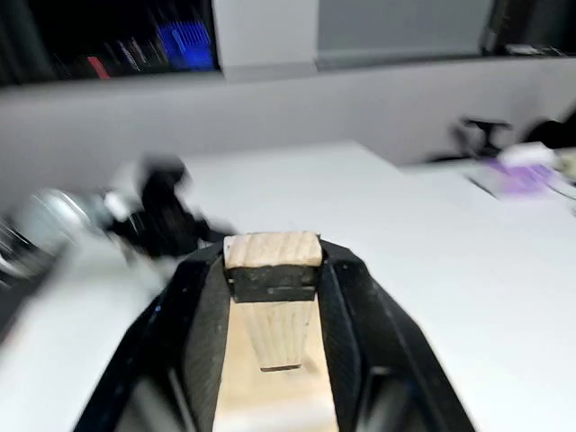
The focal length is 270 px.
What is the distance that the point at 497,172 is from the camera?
0.63 meters

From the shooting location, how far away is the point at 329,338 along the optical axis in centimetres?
7.5

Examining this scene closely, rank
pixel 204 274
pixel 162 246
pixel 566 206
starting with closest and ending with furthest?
1. pixel 204 274
2. pixel 162 246
3. pixel 566 206

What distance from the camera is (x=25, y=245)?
336 mm

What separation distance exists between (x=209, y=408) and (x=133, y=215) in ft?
0.91

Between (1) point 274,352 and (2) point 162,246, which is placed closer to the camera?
(1) point 274,352

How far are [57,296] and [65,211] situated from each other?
0.17m

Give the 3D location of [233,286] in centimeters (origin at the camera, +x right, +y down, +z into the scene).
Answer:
(-1.6, 1.8, 9.0)

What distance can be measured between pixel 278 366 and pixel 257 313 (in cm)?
6.1

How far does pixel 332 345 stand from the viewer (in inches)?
2.85

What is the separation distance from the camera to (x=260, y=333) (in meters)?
0.12

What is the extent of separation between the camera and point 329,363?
0.07 metres

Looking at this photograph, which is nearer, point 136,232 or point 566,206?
point 136,232

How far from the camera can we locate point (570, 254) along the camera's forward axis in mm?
437

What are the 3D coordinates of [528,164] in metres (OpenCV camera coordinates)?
(0.528, -0.144, 0.583)

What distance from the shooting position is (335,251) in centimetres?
8.4

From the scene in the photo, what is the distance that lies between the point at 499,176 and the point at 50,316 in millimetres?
885

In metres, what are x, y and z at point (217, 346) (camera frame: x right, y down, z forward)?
(-0.018, 0.032, 0.076)

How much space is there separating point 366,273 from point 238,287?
1.65 inches

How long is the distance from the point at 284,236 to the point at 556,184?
0.83 metres

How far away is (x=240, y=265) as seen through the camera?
84 millimetres

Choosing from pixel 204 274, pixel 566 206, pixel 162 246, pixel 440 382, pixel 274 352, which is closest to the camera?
pixel 440 382

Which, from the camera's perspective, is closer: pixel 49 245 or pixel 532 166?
pixel 49 245
